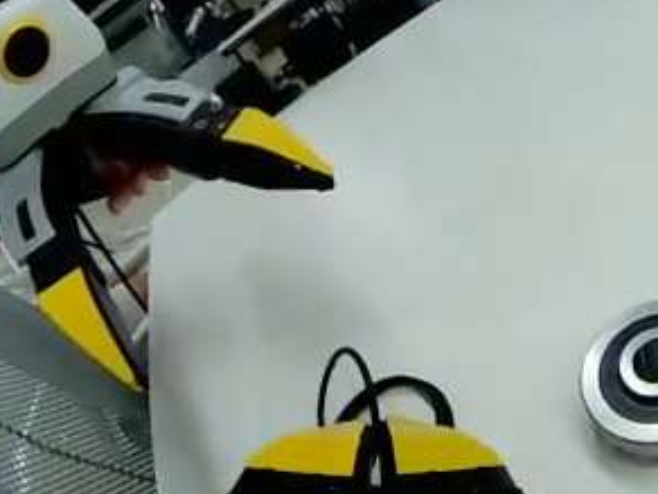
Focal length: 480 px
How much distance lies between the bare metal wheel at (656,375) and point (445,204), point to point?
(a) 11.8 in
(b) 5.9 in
b
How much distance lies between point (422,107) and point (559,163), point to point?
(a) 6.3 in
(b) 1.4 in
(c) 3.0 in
a
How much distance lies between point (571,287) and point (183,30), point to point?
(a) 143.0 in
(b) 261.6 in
a
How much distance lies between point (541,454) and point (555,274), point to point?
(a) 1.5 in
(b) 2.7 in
b
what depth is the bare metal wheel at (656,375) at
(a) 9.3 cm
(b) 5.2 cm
a
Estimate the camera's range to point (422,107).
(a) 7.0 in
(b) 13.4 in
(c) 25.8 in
b
